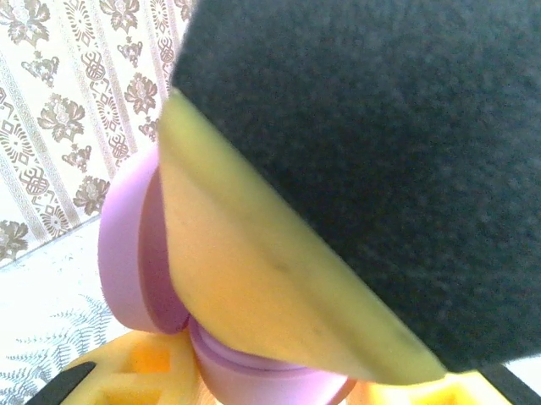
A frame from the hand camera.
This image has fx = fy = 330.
Guess how far the spot at pixel 189,320 is from the lens. No need to be exact. Answer: Around 7 cm.
How far is the spot at pixel 81,145 to the spot at pixel 352,281? No need to be exact. Answer: Best guess: 59 cm.
Say which is more distant from the camera: the spot at pixel 0,151 or the spot at pixel 383,311. Answer: The farther one is the spot at pixel 0,151.
Need depth of the spot at pixel 356,232 from the camera. No need to be exact. Answer: Around 3 cm.
Say which is more distant from the camera: the spot at pixel 21,47 or the spot at pixel 352,281. Answer: Farther: the spot at pixel 21,47
